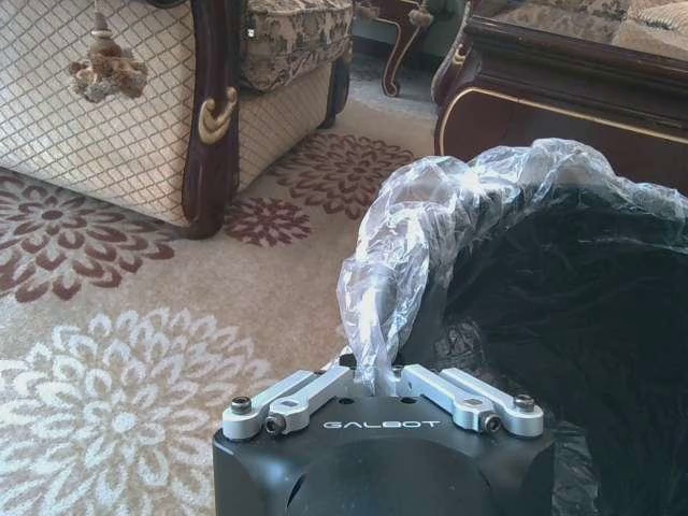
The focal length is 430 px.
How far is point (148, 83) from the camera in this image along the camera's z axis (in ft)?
2.408

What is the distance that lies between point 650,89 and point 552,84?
0.136 meters

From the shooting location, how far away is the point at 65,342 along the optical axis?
26.47 inches

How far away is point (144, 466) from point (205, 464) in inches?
3.01

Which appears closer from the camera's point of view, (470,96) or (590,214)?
(590,214)

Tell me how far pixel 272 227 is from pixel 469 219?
849 millimetres

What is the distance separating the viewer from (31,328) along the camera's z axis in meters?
0.682

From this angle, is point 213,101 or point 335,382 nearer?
point 335,382

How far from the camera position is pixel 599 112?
674 millimetres

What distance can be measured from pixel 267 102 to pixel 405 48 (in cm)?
116.1

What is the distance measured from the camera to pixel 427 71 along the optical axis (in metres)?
2.560

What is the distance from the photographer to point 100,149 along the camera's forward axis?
0.809m

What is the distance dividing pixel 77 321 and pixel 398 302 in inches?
28.09

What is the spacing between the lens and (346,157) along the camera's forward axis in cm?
140.6

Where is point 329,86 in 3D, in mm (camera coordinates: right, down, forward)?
(-54, -590, 1411)

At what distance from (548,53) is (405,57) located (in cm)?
145.8

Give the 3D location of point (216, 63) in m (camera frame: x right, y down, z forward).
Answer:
(-0.228, -0.352, 0.745)

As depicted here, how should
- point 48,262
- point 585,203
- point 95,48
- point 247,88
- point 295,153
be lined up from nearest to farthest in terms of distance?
point 585,203
point 95,48
point 48,262
point 247,88
point 295,153

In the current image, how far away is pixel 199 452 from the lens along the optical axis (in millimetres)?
570

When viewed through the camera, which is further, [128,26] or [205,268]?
[205,268]

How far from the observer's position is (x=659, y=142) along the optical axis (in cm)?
67.2

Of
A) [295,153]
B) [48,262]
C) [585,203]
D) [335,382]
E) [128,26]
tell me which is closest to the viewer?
[335,382]

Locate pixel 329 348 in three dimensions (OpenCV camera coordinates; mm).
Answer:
(-29, 149, 747)
